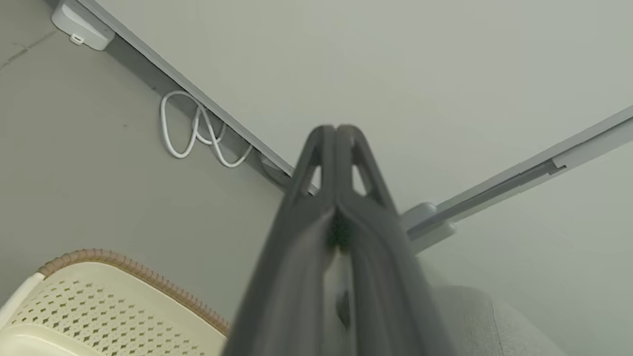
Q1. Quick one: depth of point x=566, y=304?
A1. Estimated at 116.3cm.

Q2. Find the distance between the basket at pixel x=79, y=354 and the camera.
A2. Around 54.3cm.

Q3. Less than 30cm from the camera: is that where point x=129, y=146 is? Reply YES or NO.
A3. NO

